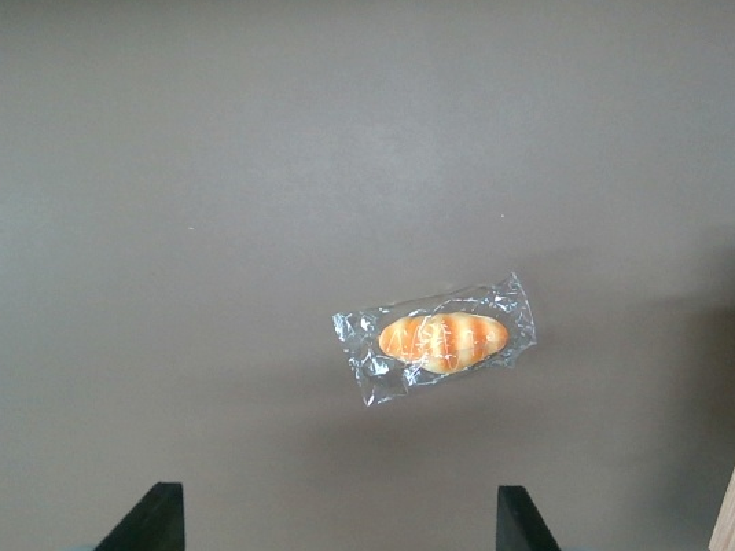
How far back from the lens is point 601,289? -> Roughly 560 mm from the viewpoint.
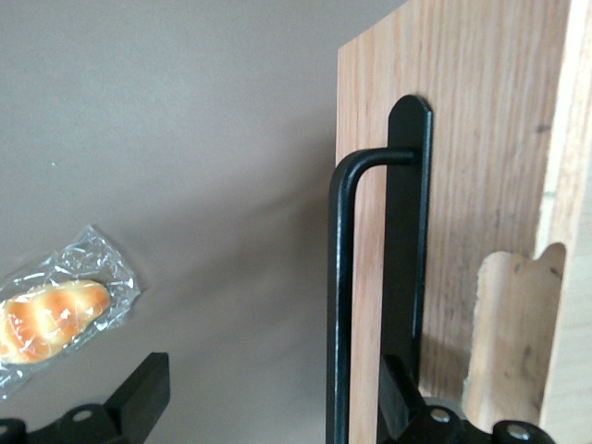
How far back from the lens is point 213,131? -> Roughly 349 mm from the viewpoint.
